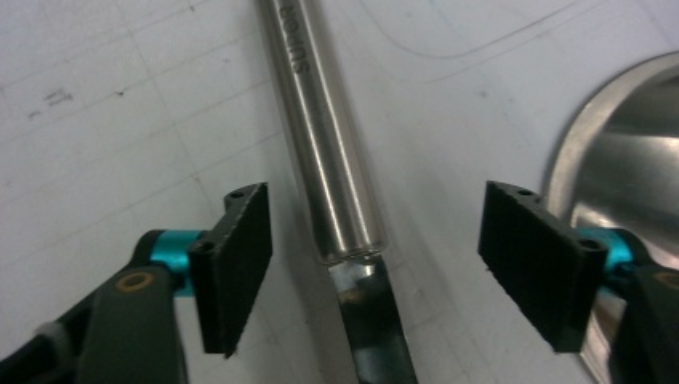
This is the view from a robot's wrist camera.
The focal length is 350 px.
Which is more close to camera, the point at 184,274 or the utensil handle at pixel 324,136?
the point at 184,274
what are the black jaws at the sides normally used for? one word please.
gripping
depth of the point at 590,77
0.127 m
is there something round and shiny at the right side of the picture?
yes, a round shiny metal object is partly visible on the right.
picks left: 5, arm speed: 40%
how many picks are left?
5 picks left
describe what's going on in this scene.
two black gripper fingers with teal parts are open on either side of a silver metal utensil handle. it lies on a whitish surface with faint lines and scuffs, and a round shiny metal object is partly in view on the right.
